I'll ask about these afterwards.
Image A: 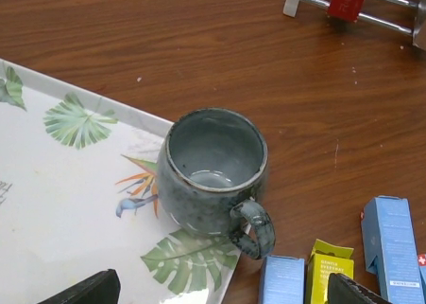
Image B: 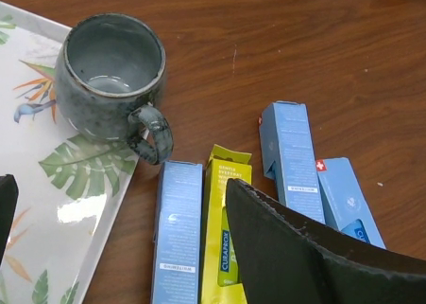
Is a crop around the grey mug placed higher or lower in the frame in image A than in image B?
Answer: lower
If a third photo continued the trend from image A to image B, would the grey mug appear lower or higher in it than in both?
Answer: higher
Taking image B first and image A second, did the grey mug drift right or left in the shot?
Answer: right
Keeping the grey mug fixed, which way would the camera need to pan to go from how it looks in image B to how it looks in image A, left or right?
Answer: left
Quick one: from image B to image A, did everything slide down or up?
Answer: down
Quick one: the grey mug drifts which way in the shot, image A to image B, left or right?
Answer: left
